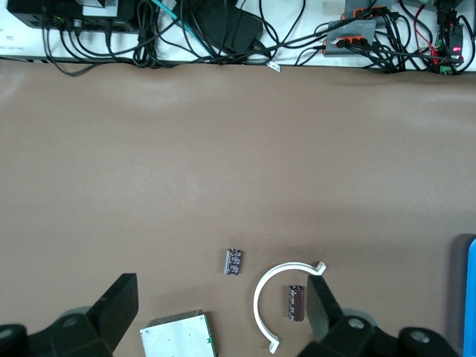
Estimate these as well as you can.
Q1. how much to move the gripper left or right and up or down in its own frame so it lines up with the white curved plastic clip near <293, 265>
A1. 0.113 metres right / 0.137 metres down

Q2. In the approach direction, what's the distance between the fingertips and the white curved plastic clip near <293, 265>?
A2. 0.387 metres

